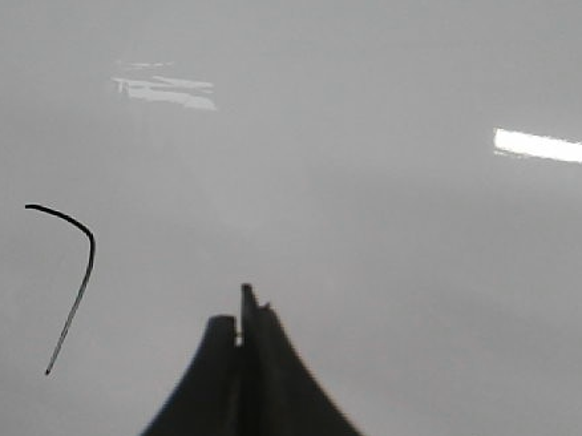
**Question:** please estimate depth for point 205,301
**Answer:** around 0.391 m

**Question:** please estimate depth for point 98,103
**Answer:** around 0.414 m

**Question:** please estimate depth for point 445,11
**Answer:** around 0.337 m

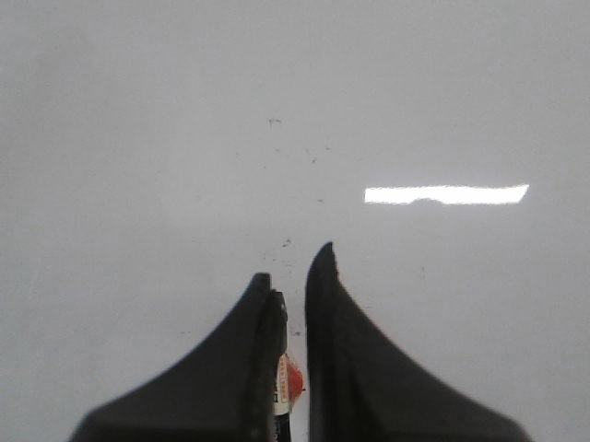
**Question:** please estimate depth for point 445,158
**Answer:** around 0.335 m

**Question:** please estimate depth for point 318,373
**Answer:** around 0.094 m

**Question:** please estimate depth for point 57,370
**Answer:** around 0.354 m

